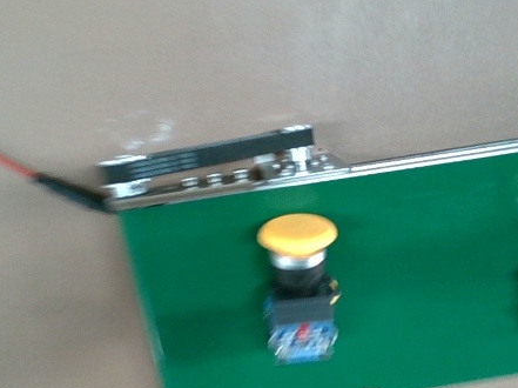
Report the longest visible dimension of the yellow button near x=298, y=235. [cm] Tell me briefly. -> About 4.3 centimeters.
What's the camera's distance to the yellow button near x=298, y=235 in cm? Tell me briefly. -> The camera is 24.3 centimeters from the yellow button near x=298, y=235.
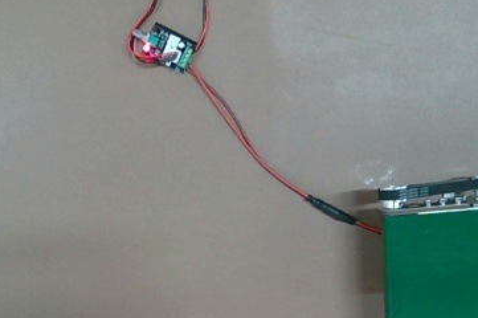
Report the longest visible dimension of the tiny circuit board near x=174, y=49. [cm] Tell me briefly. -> About 5.2 centimeters.
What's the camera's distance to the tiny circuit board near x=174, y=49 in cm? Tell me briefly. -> The camera is 53.3 centimeters from the tiny circuit board near x=174, y=49.
